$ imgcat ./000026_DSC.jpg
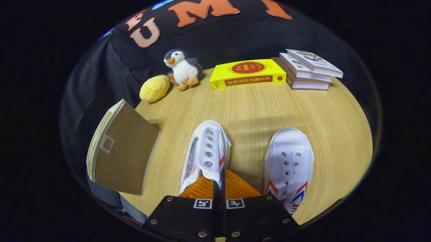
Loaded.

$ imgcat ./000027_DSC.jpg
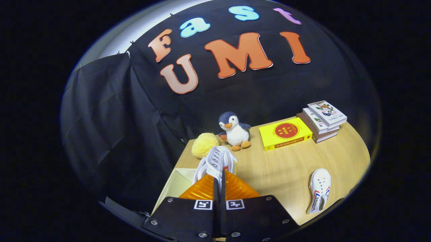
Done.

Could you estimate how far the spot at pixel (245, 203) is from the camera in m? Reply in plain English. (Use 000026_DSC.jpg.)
Looks like 0.060 meters.

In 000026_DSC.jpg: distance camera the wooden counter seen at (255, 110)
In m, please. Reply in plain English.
It's about 0.258 meters away.

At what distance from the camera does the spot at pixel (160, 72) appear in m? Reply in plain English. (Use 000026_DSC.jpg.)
About 0.731 meters.

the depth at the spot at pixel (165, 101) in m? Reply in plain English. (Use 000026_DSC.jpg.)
Close to 0.438 meters.

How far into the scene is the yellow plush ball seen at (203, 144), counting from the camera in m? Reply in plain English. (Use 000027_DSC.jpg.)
The depth is 0.550 meters.

